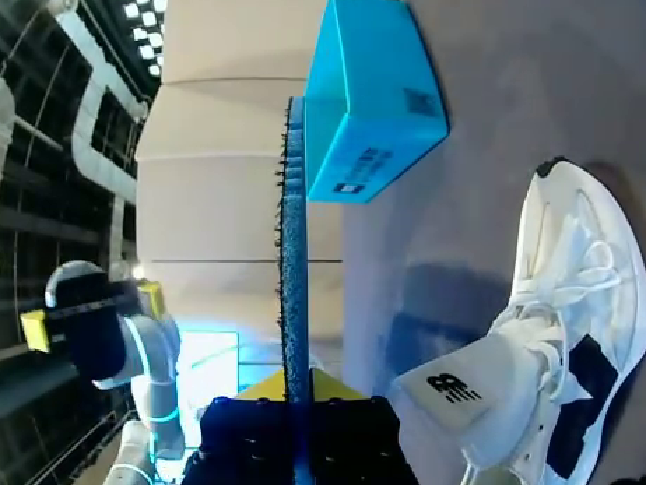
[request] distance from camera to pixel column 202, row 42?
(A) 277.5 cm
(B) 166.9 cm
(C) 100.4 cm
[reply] B
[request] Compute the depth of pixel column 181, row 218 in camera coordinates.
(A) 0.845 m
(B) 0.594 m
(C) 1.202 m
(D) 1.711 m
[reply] D
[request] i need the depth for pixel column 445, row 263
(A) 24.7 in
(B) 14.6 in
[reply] B
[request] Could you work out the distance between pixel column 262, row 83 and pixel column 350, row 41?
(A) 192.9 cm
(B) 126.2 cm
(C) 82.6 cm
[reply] A
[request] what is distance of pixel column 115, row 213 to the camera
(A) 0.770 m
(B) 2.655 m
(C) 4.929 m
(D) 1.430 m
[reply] C
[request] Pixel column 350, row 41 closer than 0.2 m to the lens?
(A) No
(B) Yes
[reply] A
